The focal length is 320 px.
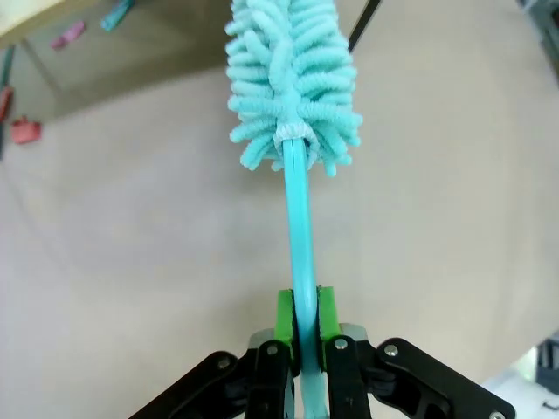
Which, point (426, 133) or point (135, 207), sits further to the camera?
point (426, 133)

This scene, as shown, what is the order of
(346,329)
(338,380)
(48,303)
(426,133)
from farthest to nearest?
(426,133) > (48,303) > (346,329) > (338,380)

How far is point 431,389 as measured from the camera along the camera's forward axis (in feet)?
0.256

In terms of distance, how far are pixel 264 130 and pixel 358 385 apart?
11.1 cm

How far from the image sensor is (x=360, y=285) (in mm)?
288

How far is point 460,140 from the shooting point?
31.4cm

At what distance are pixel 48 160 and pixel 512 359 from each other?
1.958ft

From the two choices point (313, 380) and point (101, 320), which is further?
point (101, 320)

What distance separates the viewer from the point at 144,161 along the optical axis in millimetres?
272

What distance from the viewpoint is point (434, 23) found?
0.322m

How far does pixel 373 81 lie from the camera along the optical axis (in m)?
0.305

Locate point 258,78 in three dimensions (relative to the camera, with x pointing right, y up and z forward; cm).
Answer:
(-1.1, 6.2, 13.6)

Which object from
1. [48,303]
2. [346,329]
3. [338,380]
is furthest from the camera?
[48,303]

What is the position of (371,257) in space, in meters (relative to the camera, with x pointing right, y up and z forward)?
(0.084, -0.041, 0.291)

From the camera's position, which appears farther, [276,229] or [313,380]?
[276,229]

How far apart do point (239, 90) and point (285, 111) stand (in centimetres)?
2.6

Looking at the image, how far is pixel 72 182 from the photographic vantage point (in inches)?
10.29

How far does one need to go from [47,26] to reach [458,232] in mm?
551

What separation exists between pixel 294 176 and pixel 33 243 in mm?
287

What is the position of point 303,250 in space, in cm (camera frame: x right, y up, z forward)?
(0.9, -1.5, 13.1)

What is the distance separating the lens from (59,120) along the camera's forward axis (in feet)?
0.863

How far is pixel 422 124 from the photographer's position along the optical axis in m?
0.308

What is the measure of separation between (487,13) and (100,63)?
20.96 inches
